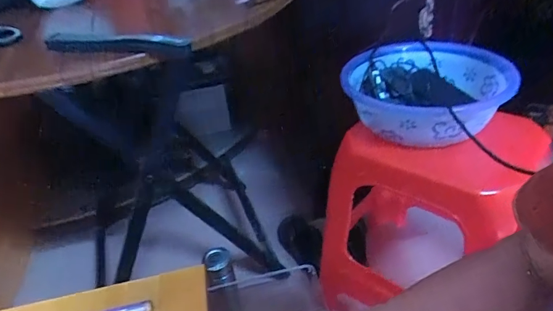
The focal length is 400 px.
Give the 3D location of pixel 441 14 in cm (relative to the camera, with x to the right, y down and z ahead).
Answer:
(41.4, -35.4, 101.5)

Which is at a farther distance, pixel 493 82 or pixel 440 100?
pixel 440 100

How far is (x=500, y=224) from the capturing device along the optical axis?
664 millimetres

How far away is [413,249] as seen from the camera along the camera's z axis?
1304 mm

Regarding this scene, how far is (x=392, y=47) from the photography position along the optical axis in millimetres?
867

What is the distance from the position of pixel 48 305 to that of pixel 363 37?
90.1cm

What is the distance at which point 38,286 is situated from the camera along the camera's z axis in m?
1.253

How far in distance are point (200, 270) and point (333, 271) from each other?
0.621 m

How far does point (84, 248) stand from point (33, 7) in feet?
2.662

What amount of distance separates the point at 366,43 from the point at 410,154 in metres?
0.468

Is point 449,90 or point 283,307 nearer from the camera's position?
point 449,90

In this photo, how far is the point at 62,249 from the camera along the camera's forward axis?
1241mm

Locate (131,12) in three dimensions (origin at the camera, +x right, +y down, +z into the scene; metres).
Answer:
(-0.309, -0.306, 0.863)

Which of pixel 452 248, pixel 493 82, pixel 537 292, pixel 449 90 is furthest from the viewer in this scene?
pixel 452 248

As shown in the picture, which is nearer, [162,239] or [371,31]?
[371,31]

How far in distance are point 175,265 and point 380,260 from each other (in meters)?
0.647

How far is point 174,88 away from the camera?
0.795 metres

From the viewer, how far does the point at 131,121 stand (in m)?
0.935

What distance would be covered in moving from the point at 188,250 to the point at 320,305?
464 mm

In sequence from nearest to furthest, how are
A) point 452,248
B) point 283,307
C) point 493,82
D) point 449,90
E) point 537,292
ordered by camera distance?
point 537,292
point 493,82
point 449,90
point 283,307
point 452,248

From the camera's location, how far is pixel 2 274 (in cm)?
117.9

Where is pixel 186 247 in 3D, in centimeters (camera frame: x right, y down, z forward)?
(-28.2, 28.8, 127.0)

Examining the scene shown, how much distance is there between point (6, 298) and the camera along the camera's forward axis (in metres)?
1.196
